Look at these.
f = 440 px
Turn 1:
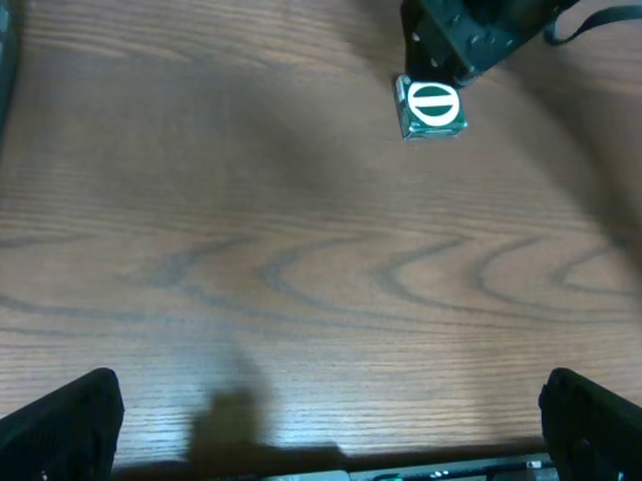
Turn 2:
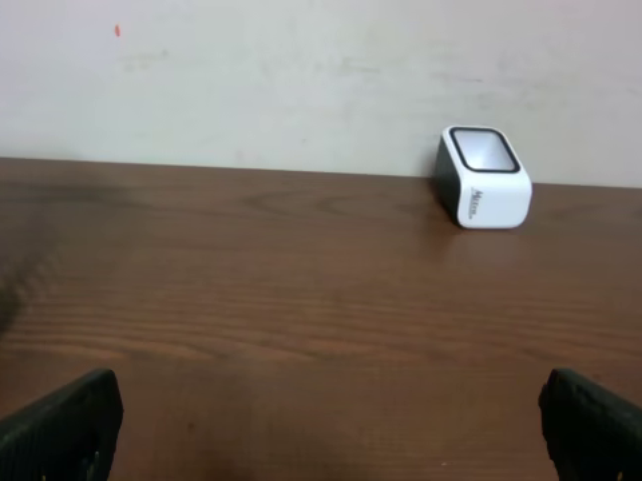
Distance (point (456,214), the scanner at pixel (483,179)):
48 mm
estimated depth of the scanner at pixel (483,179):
473 mm
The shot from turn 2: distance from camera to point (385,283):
396 mm
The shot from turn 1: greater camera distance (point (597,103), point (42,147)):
point (597,103)
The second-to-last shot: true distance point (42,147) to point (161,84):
121 mm
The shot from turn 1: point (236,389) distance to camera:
379 mm
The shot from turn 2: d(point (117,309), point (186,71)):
333 mm
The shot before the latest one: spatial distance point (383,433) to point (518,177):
305 mm
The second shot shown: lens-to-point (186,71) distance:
541 mm
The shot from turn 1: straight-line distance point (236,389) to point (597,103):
522 mm
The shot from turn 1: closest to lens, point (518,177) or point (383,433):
point (383,433)
